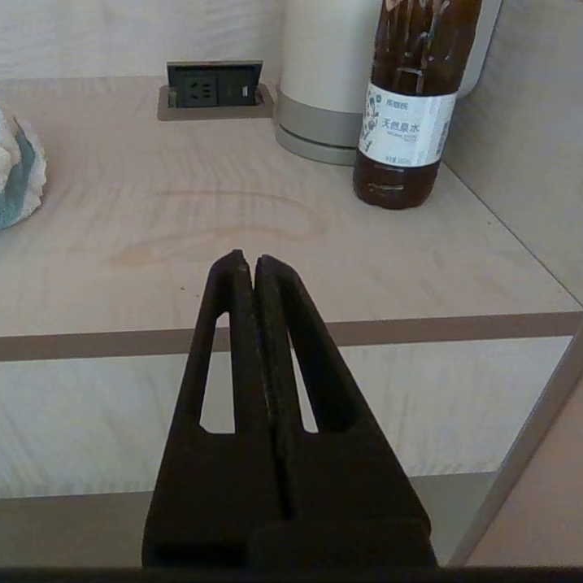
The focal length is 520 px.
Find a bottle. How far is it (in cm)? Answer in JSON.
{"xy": [428, 27], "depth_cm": 32.3}
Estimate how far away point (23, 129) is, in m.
0.422
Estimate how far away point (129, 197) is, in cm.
43.0
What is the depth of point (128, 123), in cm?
55.9
